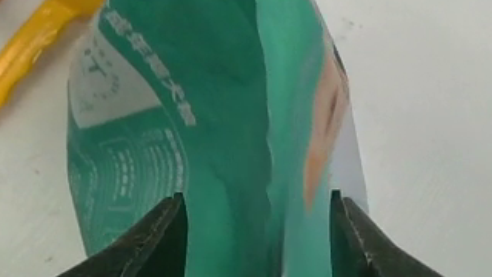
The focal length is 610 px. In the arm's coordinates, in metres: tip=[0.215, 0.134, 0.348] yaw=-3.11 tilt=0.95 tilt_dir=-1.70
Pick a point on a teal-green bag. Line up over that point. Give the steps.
Teal-green bag: pixel (208, 82)
Going straight down, the gripper lands at: (186, 178)
Offset right in the picture ≈ -0.010 m (as if seen from straight overhead; perspective puts the point's pixel right of the landing spot)
Offset up in the picture ≈ 0.035 m
Picture right, in the arm's axes = (cos(yaw), sin(yaw)) = (cos(-3.11), sin(-3.11)) = (-1.000, -0.032)
Picture up, in the arm's axes = (-sin(yaw), cos(yaw)) = (0.032, -1.000)
Move = offset right · picture right + offset up · picture up = -0.010 · (-1.000, -0.032) + 0.035 · (0.032, -1.000) = (0.011, -0.035) m
New position = tip + move = (0.215, 0.134) + (0.011, -0.035) = (0.226, 0.099) m
Distance to move = √(0.011² + (-0.035)²) = 0.037 m
Lined up before the move (within 0.02 m)? 0.037 ≥ 0.02, so no
